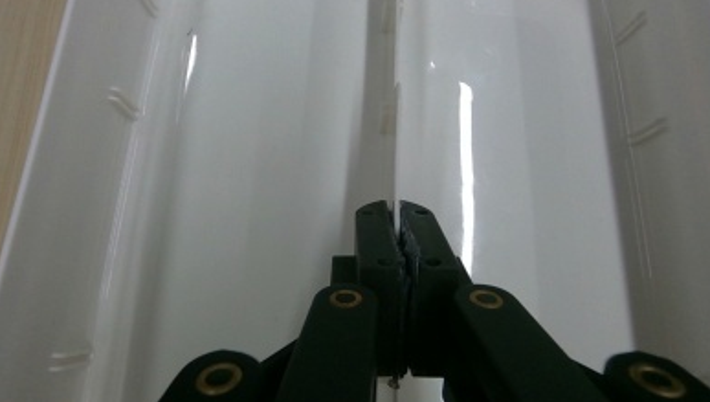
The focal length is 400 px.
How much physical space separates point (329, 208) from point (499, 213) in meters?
0.08

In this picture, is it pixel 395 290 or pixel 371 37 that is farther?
pixel 371 37

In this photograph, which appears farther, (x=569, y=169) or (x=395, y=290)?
(x=569, y=169)

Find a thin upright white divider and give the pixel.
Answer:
[393, 116]

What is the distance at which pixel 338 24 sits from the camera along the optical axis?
0.698 feet

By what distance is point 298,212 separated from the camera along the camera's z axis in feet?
0.62

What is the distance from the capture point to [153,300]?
17.6cm

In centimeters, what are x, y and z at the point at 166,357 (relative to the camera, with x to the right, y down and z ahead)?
(-8.2, 6.8, 17.1)

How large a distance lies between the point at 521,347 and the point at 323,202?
13.7 cm

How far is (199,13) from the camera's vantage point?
20.9 centimetres

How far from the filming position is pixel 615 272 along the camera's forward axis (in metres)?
0.19

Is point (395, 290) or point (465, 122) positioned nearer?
point (395, 290)

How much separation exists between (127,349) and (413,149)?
0.16 m

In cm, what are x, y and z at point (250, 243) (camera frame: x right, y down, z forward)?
(-4.9, 2.0, 18.5)

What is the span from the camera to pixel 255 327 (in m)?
0.18

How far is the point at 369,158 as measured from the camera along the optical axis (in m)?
0.20

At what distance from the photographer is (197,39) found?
206mm

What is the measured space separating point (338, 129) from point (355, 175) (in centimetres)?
2.5
